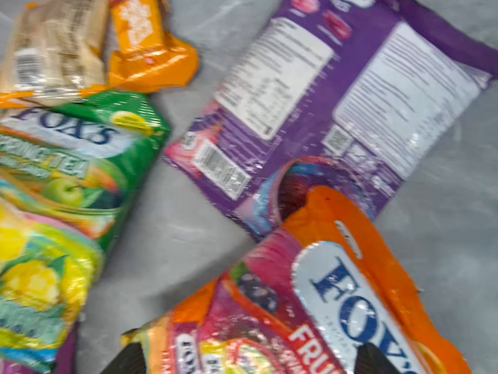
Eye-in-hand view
For someone facing the lens head-on, which arm, left or right, would have to reach across their body to touch the bag seen at (357,76)? Right
Measuring the small orange packet seen at (154,61)'s sideways offset from the gripper along the camera's right-to-left axis, is it negative or positive? Positive
If the small orange packet seen at (154,61) gets towed away from the middle of the image, which side goes last, right or left? Right
